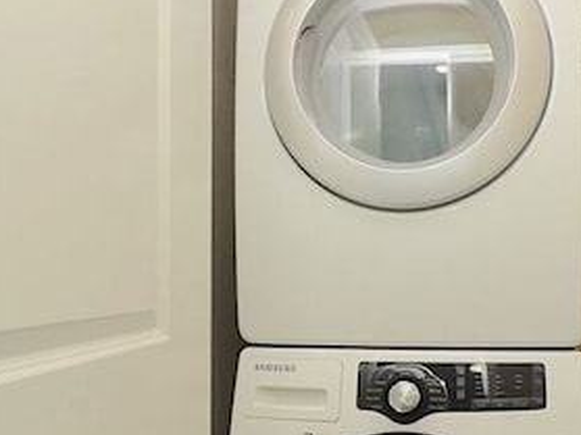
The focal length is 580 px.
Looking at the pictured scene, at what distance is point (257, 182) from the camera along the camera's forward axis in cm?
108

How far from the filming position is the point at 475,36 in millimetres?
1058

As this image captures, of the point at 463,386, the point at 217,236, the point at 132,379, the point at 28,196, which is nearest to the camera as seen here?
the point at 28,196

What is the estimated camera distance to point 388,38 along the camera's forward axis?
1.12 meters

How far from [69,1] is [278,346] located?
0.62 m

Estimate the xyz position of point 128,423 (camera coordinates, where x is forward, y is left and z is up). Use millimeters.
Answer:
(702, 184, -244)

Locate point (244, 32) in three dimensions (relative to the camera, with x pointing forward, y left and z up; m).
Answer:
(1.12, 0.07, 0.33)

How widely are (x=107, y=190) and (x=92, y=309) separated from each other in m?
0.13

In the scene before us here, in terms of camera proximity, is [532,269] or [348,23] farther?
[348,23]

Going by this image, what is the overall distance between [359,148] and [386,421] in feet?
1.63

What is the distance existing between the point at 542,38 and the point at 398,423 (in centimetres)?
69

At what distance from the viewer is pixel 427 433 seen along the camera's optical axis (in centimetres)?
89

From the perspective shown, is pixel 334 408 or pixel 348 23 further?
pixel 348 23

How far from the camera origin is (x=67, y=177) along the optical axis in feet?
2.11

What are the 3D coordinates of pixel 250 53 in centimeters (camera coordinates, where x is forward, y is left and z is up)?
(111, 6, 29)

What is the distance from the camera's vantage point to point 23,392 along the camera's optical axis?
0.56 metres

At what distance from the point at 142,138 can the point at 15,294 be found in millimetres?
270

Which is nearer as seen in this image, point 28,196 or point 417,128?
point 28,196

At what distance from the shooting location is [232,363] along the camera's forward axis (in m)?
1.34

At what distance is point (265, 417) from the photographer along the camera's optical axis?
99 cm

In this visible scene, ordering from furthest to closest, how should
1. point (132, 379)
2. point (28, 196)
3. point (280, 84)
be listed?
1. point (280, 84)
2. point (132, 379)
3. point (28, 196)

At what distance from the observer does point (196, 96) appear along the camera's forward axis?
0.89 m

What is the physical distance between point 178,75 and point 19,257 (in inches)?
14.5
